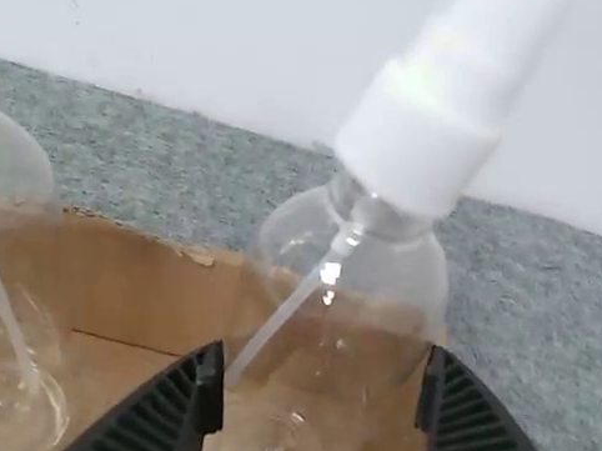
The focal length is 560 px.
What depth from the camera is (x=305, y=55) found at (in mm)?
287

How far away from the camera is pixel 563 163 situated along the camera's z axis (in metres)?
0.304

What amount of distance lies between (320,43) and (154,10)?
0.085 m

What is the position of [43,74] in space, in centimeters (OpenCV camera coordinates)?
(-14.5, -8.5, 31.8)

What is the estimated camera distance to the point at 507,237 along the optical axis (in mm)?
304

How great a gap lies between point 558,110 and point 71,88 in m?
0.257

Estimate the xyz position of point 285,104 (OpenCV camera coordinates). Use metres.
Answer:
(-0.008, -0.065, 0.304)

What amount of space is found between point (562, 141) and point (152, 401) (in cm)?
25.5

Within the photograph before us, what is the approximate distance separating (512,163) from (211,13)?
0.575ft

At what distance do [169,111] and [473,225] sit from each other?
17.8 cm

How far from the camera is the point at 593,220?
316 mm

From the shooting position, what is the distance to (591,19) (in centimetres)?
25.4

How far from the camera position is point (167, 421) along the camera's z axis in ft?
0.380

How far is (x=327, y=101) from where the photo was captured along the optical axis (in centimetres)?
29.9

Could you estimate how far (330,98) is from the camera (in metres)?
0.298

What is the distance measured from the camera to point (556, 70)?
0.890 feet

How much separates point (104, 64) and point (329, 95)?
124 millimetres

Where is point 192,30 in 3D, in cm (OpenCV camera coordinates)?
(-5.5, -9.9, 29.0)
